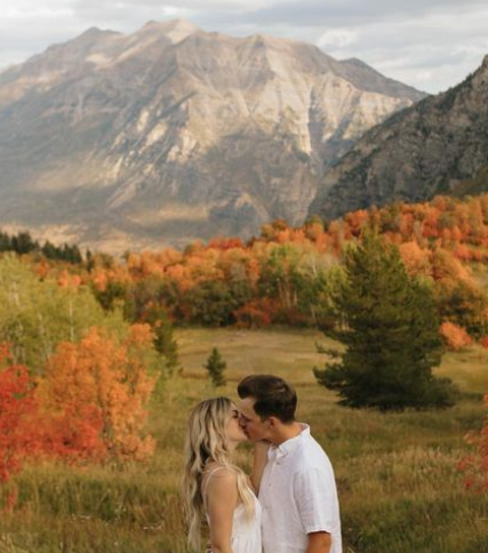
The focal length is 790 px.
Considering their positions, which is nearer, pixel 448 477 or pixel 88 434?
pixel 448 477

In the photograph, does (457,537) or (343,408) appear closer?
(457,537)

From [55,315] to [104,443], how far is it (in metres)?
24.8

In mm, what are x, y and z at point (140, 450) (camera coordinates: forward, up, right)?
(24137, -5444, -3246)

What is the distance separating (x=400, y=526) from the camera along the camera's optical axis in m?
10.9

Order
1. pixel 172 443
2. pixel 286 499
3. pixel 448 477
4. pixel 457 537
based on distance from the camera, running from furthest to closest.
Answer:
pixel 172 443 > pixel 448 477 > pixel 457 537 > pixel 286 499

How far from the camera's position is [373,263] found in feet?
123

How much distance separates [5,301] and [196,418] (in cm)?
4849

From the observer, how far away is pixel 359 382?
3835 cm

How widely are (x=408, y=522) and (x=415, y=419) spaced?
20.4 metres

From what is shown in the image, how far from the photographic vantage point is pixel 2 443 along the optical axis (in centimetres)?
1359

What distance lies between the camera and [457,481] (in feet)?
43.9

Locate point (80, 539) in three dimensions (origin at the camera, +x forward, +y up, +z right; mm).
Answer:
(9046, -3118, -1934)

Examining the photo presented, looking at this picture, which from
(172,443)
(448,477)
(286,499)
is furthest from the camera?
(172,443)

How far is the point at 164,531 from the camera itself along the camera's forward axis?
981cm

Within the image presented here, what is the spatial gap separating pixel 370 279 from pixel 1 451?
26.1 metres

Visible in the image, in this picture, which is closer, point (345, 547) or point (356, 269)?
point (345, 547)

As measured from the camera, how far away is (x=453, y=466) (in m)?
15.2

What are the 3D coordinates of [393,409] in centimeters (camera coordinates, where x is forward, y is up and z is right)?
(3801, -645, 724)

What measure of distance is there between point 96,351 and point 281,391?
69.2 ft

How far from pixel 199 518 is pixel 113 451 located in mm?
20452

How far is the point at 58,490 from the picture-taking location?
11952mm

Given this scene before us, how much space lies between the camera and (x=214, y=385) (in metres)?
62.7
